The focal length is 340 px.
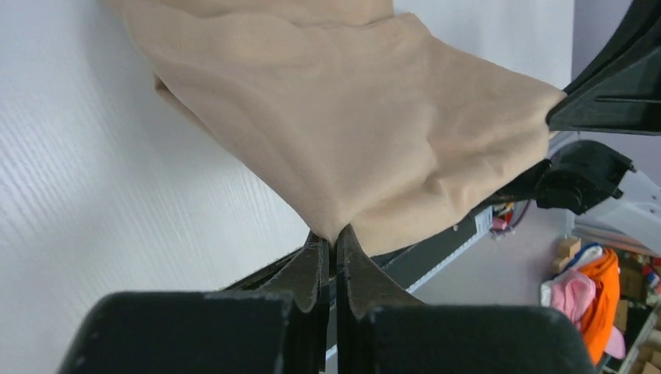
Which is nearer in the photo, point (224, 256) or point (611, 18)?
point (224, 256)

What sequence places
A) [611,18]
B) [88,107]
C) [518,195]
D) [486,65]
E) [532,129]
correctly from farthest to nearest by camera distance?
[611,18]
[518,195]
[486,65]
[532,129]
[88,107]

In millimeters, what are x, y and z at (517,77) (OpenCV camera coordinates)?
(144, -89, 265)

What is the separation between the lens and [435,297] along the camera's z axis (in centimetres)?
48.2

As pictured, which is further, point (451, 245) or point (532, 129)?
point (451, 245)

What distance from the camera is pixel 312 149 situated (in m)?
0.16

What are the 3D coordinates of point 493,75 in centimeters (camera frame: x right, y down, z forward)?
(12.8, -9.3, 27.1)

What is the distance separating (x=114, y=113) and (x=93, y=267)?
10.7cm

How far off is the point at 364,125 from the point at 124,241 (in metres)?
0.19

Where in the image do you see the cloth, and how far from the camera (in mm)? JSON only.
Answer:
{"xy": [358, 117], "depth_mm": 227}

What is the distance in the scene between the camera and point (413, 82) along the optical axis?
0.28 m

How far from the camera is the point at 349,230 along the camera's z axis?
5.18 inches

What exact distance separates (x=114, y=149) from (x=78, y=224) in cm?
5.5

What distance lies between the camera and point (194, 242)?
0.884 ft

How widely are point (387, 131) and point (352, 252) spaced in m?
0.13

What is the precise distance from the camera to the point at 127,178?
0.767ft

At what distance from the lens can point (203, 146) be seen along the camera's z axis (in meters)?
0.26

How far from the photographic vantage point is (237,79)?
0.18 meters
